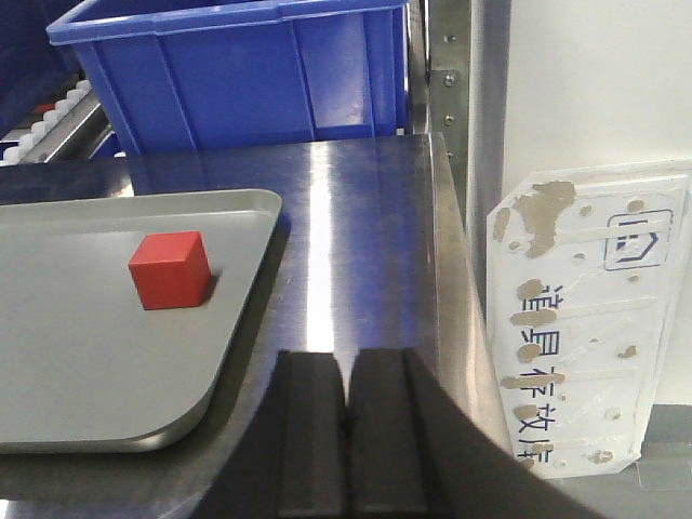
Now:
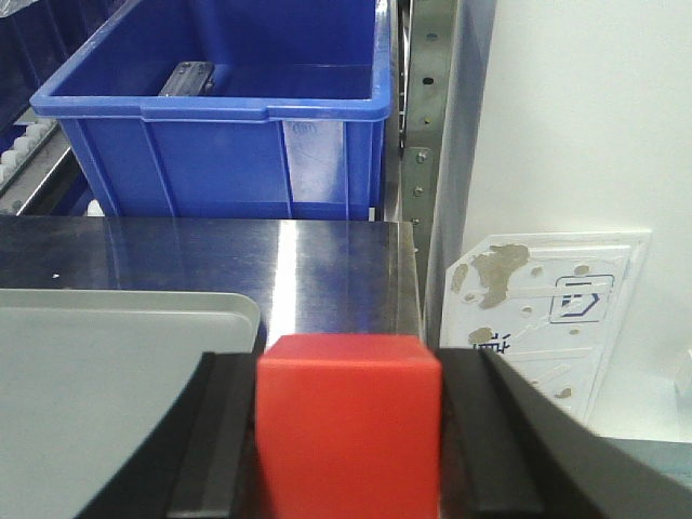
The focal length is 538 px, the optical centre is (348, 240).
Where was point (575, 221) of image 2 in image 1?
[624, 148]
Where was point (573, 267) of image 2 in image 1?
[626, 203]
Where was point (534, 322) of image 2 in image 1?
[588, 270]
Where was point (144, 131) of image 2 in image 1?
[158, 49]
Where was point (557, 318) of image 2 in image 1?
[613, 264]
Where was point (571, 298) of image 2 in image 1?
[626, 240]
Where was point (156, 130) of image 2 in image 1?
[170, 47]
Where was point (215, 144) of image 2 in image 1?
[231, 58]
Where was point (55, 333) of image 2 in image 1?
[75, 239]
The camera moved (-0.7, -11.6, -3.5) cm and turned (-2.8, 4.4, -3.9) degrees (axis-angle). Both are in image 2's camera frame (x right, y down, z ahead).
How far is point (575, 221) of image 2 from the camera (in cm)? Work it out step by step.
In image 1: (624, 148)
Lens distortion: small
Without the rotation = (624, 148) rotated by (2.8, -4.4, 3.9) degrees = (582, 142)
Disparity in y = 142 − 221 = -79 px
Pixels from centre = 142 − 240 = -98 px
Depth = (focal length × move down − pixels from centre × move ahead) / disparity = (538 × (-11.6) − (-98) × (-3.5)) / (-79) = (-6240.8 − 343) / (-79) = -6583.8 / (-79) = 83.3 cm
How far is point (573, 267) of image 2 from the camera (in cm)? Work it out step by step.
In image 1: (626, 203)
Lens distortion: small
Without the rotation = (626, 203) rotated by (2.8, -4.4, 3.9) degrees = (579, 195)
Disparity in y = 195 − 267 = -72 px
Pixels from centre = 195 − 240 = -45 px
Depth = (focal length × move down − pixels from centre × move ahead) / disparity = (538 × (-11.6) − (-45) × (-3.5)) / (-72) = (-6240.8 − 157.5) / (-72) = -6398.3 / (-72) = 88.9 cm
